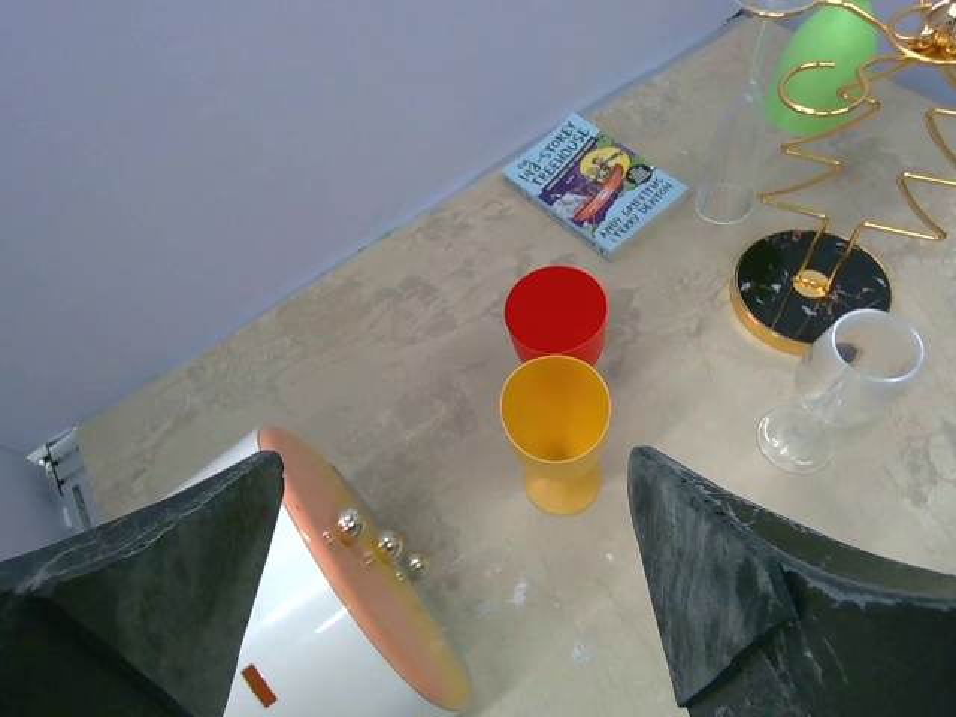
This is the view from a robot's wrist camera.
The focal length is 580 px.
Straight-line range from the fingertips to the orange lid: 22.7 cm.
